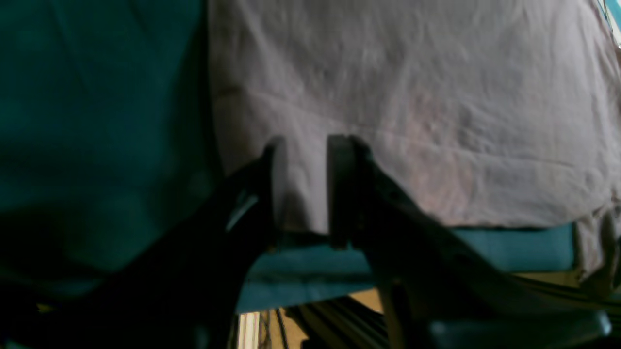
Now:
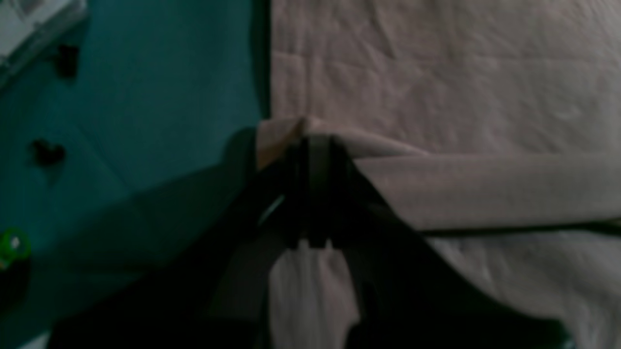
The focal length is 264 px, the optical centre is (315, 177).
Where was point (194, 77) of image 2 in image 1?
out of view
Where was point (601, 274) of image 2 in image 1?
[394, 46]
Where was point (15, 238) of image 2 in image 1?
out of view
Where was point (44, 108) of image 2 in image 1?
out of view
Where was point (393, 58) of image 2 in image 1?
out of view
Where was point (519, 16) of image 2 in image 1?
out of view
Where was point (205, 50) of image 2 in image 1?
out of view
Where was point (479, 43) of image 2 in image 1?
out of view
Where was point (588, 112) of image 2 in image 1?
out of view
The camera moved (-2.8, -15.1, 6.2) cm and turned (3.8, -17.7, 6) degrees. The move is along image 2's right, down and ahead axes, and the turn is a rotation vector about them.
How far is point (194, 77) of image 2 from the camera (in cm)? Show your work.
Same point in image 1: out of view, so can't triangulate
Estimated depth ~ 13.3 cm
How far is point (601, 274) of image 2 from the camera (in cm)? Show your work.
Same point in image 1: (394, 46)
Lens distortion: too large to triangulate
Estimated depth ~ 13.0 cm
